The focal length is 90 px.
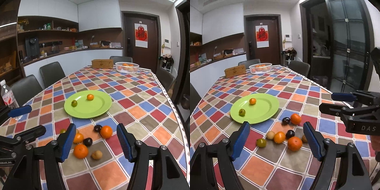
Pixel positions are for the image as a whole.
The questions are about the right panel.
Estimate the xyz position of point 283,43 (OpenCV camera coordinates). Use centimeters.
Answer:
(-0.5, -141.9, 218.1)

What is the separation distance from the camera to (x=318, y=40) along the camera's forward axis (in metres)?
2.420

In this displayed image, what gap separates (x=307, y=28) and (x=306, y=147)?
2.239m

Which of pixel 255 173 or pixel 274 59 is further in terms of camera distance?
pixel 274 59

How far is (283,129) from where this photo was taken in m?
0.287

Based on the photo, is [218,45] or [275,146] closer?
[275,146]

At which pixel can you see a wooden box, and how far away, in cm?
(235, 71), 88.6 cm

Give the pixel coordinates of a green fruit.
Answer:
[242,112]

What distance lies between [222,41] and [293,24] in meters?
1.846

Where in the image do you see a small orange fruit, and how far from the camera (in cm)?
(252, 101), 39.4 cm

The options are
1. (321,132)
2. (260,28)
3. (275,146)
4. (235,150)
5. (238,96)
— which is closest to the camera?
(235,150)

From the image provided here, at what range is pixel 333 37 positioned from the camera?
110.1 centimetres

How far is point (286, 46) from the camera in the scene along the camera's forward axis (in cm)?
225.6

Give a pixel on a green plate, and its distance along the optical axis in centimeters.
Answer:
(263,111), 36.6 centimeters

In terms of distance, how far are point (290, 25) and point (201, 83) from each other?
256.3 cm

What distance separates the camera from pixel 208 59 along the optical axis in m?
1.509

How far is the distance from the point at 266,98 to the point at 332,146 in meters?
0.400

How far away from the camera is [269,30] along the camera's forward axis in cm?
202.4

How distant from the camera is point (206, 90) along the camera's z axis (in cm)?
120.4

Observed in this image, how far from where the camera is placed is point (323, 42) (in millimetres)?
2492

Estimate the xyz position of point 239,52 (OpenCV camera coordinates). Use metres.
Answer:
(-1.080, -1.040, 1.804)
